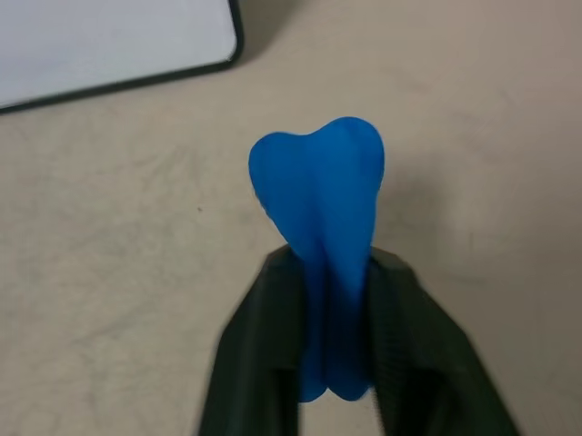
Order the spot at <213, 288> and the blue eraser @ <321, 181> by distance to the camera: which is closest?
blue eraser @ <321, 181>
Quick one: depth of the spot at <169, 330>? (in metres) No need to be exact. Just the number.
0.14
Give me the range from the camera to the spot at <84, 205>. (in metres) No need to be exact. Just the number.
0.16
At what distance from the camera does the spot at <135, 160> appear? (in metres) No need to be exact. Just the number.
0.17
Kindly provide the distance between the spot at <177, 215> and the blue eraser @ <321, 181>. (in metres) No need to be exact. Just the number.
0.09
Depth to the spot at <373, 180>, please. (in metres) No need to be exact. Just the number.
0.09
